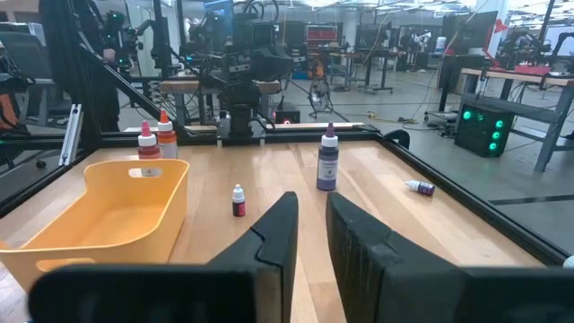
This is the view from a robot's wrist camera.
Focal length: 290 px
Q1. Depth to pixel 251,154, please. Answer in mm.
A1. 688 mm.

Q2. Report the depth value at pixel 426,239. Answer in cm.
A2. 39 cm.

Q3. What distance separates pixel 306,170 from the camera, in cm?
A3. 61 cm.

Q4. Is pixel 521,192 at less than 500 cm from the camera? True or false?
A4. True.

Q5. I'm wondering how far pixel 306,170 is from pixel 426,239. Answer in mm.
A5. 275 mm.

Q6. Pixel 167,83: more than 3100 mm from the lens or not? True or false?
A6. False.

